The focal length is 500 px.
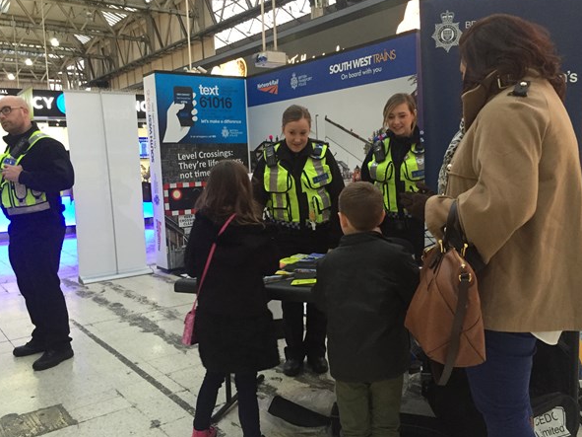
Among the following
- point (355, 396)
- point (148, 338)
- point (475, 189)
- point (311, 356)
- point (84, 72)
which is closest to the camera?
point (475, 189)

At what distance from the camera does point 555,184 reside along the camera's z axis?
1286mm

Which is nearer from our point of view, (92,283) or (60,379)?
(60,379)

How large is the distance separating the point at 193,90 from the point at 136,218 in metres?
1.62

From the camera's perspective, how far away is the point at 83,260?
5.53 m

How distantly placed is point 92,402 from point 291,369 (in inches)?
43.3

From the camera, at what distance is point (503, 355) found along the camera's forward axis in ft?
4.52

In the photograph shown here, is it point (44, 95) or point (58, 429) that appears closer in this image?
point (58, 429)

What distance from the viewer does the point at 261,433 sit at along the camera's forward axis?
2293mm

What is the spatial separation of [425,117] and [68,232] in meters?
9.25

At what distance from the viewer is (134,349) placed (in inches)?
136

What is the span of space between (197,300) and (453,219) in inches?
44.6

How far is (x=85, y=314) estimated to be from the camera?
171 inches

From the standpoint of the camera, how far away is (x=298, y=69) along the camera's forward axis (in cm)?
533

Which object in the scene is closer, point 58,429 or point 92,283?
point 58,429

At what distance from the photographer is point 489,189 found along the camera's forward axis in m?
1.25

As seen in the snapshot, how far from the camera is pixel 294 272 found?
7.58ft

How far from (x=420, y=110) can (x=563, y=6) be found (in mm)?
1807

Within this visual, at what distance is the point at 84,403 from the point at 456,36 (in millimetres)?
2583

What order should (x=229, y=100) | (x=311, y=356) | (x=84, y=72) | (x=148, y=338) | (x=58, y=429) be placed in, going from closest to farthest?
(x=58, y=429), (x=311, y=356), (x=148, y=338), (x=229, y=100), (x=84, y=72)

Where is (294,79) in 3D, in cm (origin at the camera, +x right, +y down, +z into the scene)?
(4, -149, 539)

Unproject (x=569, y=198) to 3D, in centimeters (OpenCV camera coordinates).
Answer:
(73, -5, 132)

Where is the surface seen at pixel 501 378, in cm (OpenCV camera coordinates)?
(58, 44, 139)
